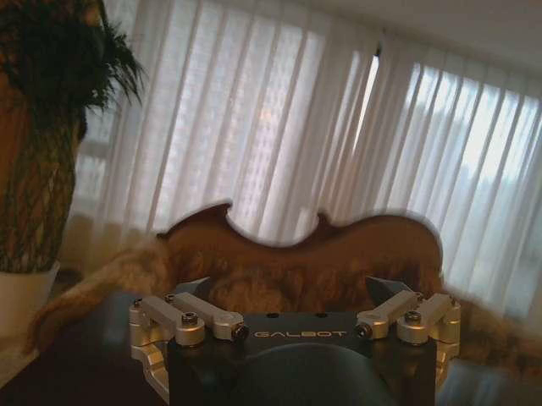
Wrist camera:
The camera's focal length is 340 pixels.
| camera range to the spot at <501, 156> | 2.7 m |
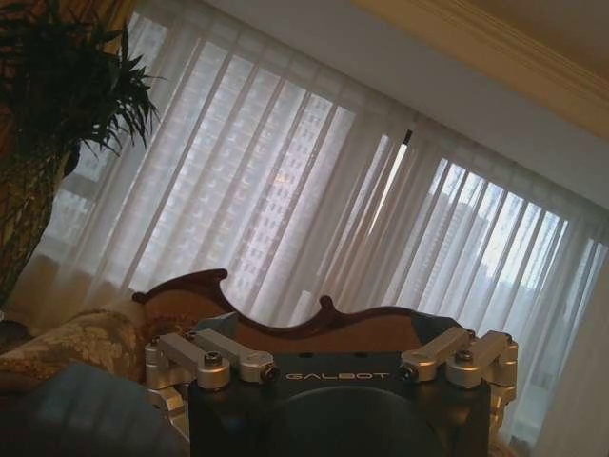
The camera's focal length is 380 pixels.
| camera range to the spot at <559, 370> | 2.8 m |
